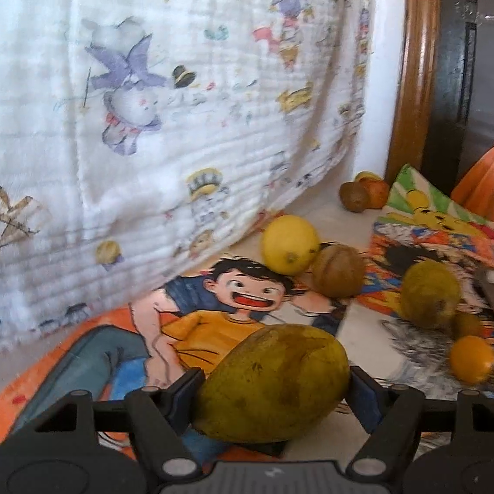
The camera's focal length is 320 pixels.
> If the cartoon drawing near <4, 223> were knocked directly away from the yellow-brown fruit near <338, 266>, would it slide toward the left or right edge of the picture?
Left.
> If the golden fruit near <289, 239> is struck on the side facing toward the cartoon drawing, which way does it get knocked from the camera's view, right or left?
Right.
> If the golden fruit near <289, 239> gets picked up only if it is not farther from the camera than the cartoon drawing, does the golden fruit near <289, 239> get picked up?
No.
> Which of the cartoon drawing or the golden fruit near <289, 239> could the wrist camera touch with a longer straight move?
The golden fruit.
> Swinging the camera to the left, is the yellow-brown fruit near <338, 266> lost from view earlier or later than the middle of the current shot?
Earlier.
